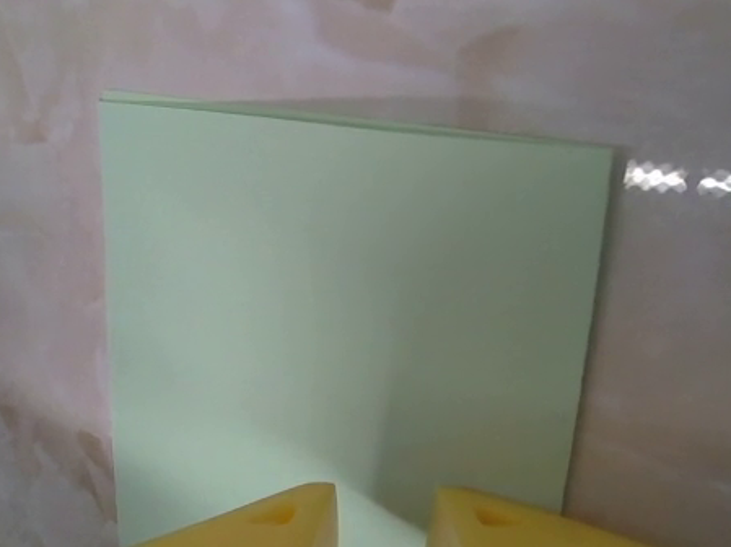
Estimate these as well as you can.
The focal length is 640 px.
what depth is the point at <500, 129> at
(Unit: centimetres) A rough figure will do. Depth: 8 centimetres.
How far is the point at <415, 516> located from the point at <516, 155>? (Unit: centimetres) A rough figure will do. I get 5 centimetres.
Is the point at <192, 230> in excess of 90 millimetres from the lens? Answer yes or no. yes
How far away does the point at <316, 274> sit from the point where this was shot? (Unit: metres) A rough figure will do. The camera is 0.10 metres from the point at <316, 274>.
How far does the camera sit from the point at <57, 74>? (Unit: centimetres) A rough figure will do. It's roughly 12 centimetres from the lens.
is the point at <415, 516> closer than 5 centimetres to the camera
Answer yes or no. no
